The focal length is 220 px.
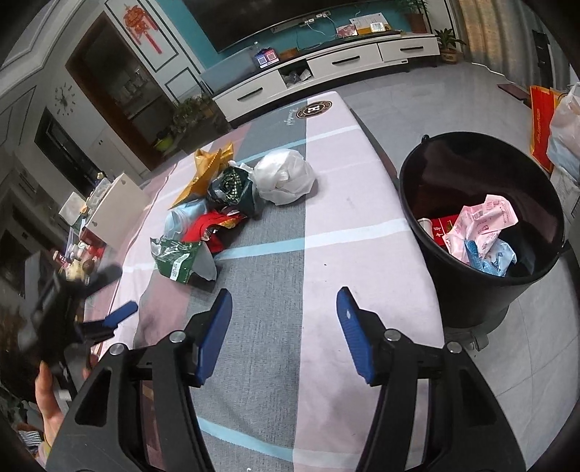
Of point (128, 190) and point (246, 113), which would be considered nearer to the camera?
point (128, 190)

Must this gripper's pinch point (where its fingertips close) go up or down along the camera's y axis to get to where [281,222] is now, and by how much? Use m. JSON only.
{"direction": "up", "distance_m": 0.052}

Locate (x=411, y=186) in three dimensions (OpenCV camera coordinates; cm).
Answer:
(14.7, -5.8, 22.9)

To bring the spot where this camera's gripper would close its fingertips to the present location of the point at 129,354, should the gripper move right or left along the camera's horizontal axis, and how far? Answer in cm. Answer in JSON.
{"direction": "left", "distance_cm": 6.3}

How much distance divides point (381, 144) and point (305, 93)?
1.05 m

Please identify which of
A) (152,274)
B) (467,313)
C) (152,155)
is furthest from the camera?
(152,155)

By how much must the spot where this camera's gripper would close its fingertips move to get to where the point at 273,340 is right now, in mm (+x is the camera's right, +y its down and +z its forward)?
(-13, 58, 57)

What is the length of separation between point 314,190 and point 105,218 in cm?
53.0

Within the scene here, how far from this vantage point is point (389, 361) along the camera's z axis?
6.5cm

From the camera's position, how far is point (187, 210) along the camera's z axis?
0.29 metres

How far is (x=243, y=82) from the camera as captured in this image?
1461 mm

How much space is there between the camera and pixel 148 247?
392 millimetres

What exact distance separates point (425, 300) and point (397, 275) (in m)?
0.03

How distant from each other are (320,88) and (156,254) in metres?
1.84

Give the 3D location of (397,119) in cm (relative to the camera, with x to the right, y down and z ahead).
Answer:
(59.5, -62.7, 97.5)

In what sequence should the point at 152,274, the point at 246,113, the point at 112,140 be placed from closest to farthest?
the point at 152,274 → the point at 246,113 → the point at 112,140

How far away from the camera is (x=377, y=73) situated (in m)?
1.38

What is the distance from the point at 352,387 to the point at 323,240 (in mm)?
143

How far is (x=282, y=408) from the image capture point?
144mm

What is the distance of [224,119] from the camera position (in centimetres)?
172.3

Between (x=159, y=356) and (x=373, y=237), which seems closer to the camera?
(x=159, y=356)

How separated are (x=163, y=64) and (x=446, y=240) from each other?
8.136 feet

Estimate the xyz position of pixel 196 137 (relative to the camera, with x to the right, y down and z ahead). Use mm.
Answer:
(-767, -836, 1654)

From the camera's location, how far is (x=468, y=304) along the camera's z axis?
6.46 inches

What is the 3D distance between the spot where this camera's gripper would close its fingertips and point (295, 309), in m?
0.07

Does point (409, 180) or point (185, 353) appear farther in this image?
point (409, 180)

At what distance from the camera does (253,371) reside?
0.17m
